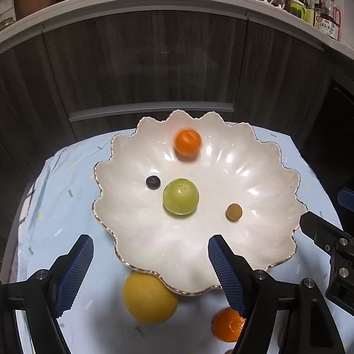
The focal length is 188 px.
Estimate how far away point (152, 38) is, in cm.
39.1
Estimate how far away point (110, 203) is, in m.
0.226
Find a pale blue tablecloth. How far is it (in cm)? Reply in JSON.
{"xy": [56, 213], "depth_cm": 26.8}
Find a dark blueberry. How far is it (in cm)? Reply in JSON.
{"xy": [153, 182], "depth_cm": 27.8}
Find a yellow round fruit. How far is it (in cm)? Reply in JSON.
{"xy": [150, 298], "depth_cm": 15.3}
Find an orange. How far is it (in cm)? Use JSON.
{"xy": [188, 142], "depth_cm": 28.1}
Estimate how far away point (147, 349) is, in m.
0.154
